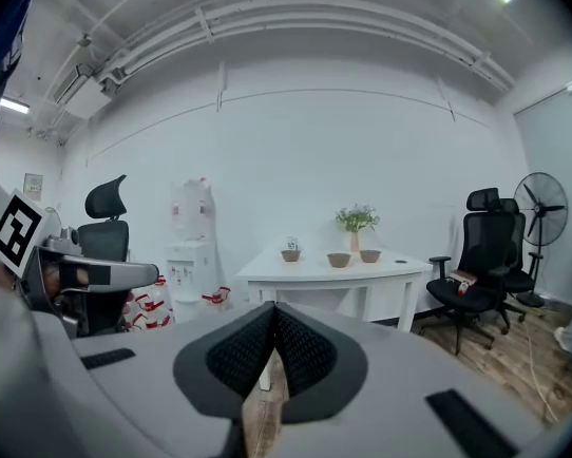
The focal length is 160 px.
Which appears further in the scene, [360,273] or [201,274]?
[201,274]

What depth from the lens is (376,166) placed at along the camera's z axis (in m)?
1.159

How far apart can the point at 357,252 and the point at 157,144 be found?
2.100 m

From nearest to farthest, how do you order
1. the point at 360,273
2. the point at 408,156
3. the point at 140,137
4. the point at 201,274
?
the point at 360,273, the point at 201,274, the point at 408,156, the point at 140,137

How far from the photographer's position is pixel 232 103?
1193mm

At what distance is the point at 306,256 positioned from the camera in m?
0.975

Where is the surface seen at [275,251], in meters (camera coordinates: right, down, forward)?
(-0.073, 0.168, 1.168)

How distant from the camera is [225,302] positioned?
0.995 metres

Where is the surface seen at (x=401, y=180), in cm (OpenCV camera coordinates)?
(97.0, -39.7, 115.2)

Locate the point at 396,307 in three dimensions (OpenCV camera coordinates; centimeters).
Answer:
(97.9, 69.2, 118.2)

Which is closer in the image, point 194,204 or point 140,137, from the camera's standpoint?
point 194,204

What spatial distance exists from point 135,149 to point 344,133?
220.8 centimetres

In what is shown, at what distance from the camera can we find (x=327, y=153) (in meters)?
1.176

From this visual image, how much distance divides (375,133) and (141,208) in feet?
7.692

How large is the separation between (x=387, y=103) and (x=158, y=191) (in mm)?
2347

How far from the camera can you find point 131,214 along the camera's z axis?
130.8 cm

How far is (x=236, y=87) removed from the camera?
3.877 ft

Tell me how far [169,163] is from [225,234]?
0.929 meters

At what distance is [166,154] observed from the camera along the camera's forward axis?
4.098 ft

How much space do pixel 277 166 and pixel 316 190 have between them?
0.360 m

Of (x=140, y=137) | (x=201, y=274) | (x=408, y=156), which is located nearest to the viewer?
(x=201, y=274)

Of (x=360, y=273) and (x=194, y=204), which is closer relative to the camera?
(x=360, y=273)

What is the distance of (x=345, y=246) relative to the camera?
3.949ft
